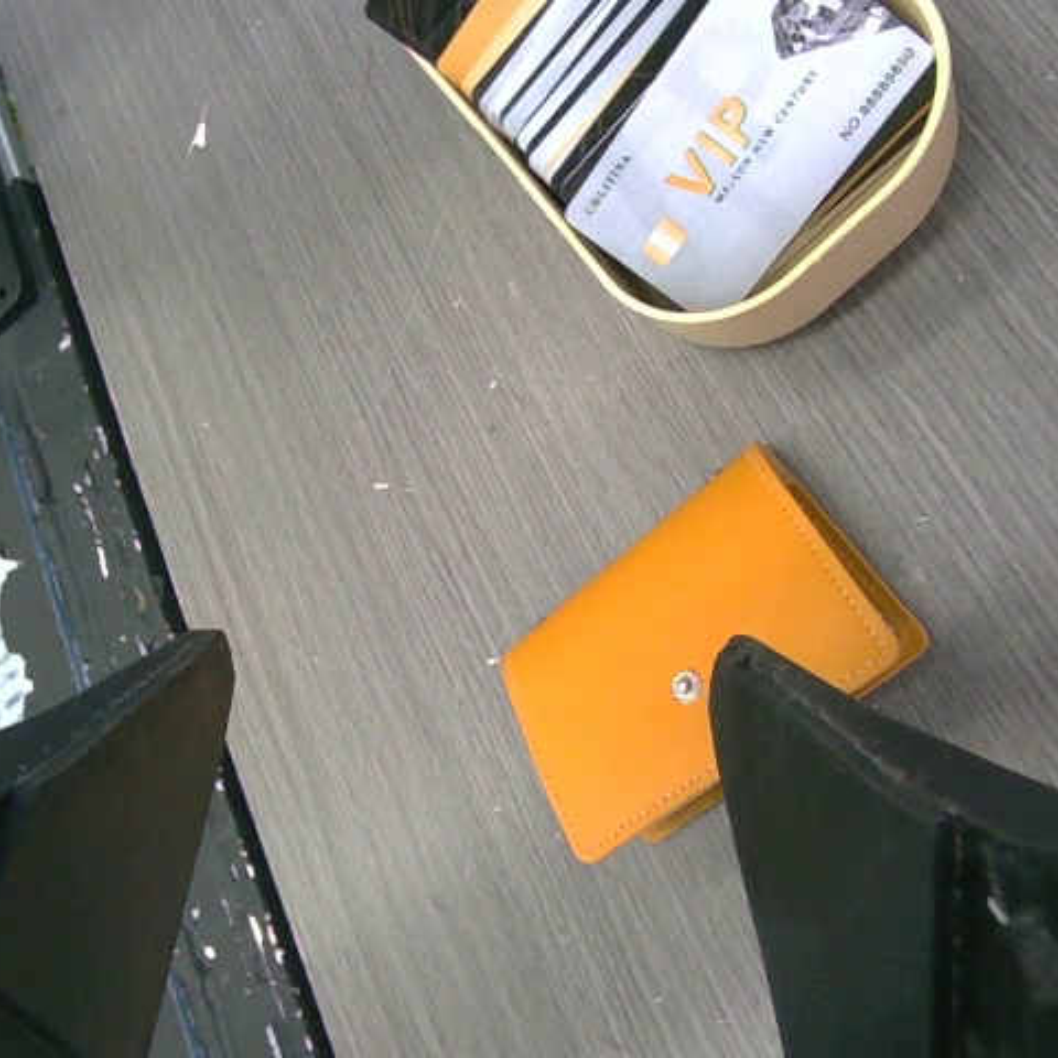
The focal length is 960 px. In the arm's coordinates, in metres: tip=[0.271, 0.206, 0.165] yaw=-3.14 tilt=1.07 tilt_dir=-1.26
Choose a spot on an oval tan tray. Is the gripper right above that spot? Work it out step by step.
Oval tan tray: pixel (880, 214)
Going straight down, the gripper lands at: (727, 653)
Offset right in the image ≈ 0.053 m
Offset up in the image ≈ 0.106 m
Image right, in the arm's axes = (cos(yaw), sin(yaw)) = (cos(-3.14), sin(-3.14)) = (-1.000, -0.002)
Image up, in the arm's axes = (-sin(yaw), cos(yaw)) = (0.002, -1.000)
Move = offset right × image right + offset up × image up = 0.053 × (-1.000, -0.002) + 0.106 × (0.002, -1.000) = (-0.053, -0.106) m
Target = tip + move = (0.271, 0.206) + (-0.053, -0.106) = (0.218, 0.100) m
Length of the move = √((-0.053)² + (-0.106)²) = 0.119 m
Lined up (within 0.02 m)? 0.119 ≥ 0.02, so no
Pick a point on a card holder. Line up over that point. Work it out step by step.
Card holder: pixel (743, 567)
Going straight down, the gripper lands at: (727, 653)
Offset right in the image ≈ 0.013 m
Offset up in the image ≈ 0.022 m
Image right, in the arm's axes = (cos(yaw), sin(yaw)) = (cos(-3.14), sin(-3.14)) = (-1.000, -0.002)
Image up, in the arm's axes = (-sin(yaw), cos(yaw)) = (0.002, -1.000)
Move = offset right × image right + offset up × image up = 0.013 × (-1.000, -0.002) + 0.022 × (0.002, -1.000) = (-0.013, -0.022) m
Target = tip + move = (0.271, 0.206) + (-0.013, -0.022) = (0.258, 0.184) m
Length of the move = √((-0.013)² + (-0.022)²) = 0.026 m
Lined up before the move (within 0.02 m)? 0.026 ≥ 0.02, so no
